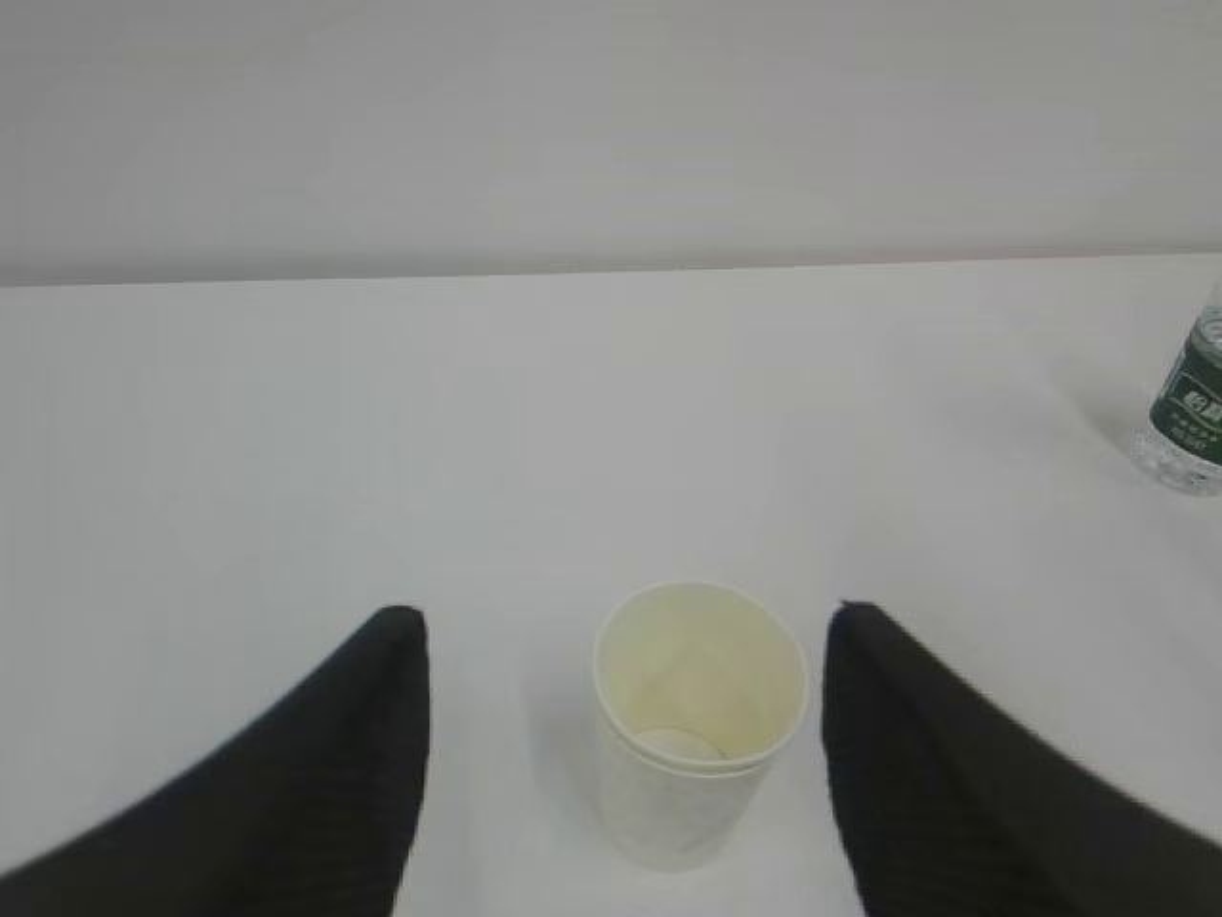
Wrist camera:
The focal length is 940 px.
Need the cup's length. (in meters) 0.098 meters
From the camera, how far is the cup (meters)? 0.362 meters
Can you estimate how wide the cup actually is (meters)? 0.064 meters
